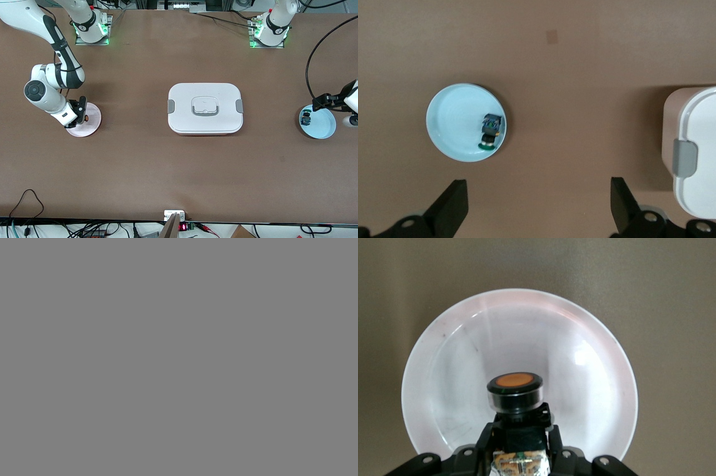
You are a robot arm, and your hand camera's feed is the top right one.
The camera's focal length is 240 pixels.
In reality, the blue plate at (454,119) is 18.5 centimetres wide.
The blue plate at (454,119) lies at roughly 56.3 centimetres from the camera.
